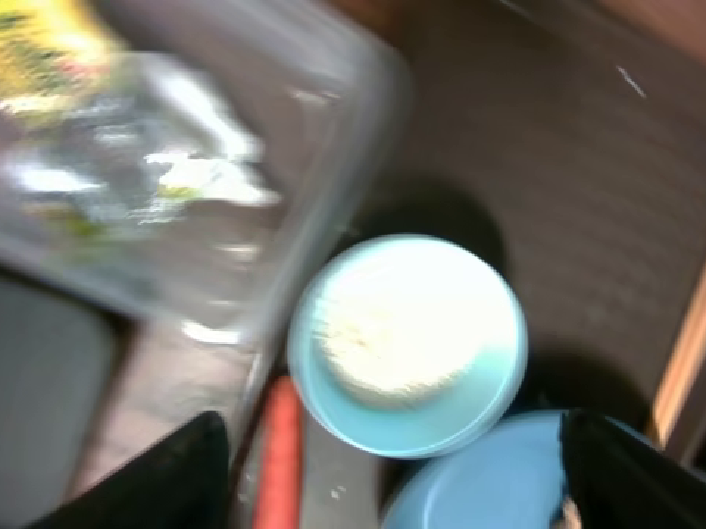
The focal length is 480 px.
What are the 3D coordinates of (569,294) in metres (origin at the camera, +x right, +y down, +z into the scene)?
(0.140, 0.019, 0.297)

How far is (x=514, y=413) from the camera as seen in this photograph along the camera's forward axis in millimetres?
307

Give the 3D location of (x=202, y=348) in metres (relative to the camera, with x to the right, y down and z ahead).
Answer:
(-0.087, 0.050, 0.288)

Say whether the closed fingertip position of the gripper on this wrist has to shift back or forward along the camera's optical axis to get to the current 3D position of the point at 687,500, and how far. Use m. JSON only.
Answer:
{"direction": "back", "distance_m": 0.038}

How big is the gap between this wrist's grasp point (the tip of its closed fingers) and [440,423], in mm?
182

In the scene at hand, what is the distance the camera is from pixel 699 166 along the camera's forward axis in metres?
0.286

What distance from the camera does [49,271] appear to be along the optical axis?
0.904 feet

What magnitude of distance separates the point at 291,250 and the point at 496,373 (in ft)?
0.446

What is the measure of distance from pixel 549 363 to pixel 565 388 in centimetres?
2.3

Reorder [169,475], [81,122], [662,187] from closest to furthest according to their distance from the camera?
[169,475]
[81,122]
[662,187]

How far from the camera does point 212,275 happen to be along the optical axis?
11.08 inches

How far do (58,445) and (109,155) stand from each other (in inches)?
6.78

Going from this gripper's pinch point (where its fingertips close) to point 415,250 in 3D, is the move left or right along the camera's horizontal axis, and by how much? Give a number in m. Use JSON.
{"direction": "right", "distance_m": 0.027}

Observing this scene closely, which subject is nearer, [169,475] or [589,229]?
[169,475]

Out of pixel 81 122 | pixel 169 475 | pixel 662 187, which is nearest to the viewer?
pixel 169 475

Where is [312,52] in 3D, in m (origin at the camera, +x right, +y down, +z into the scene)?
(-0.021, -0.116, 0.263)

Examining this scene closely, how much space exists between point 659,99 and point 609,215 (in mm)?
77

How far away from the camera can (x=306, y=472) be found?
304mm

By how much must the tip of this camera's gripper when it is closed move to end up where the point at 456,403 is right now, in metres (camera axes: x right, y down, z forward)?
(0.052, 0.045, 0.173)

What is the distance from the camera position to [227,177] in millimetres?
272

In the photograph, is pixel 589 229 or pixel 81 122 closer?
pixel 81 122

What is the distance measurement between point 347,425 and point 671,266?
233mm

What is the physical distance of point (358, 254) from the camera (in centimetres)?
24.1

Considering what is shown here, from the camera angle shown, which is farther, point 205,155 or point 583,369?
point 583,369

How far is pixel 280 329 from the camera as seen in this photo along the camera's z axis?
0.946 ft

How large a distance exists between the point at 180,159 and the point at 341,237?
0.098 metres

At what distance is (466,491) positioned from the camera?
1.019ft
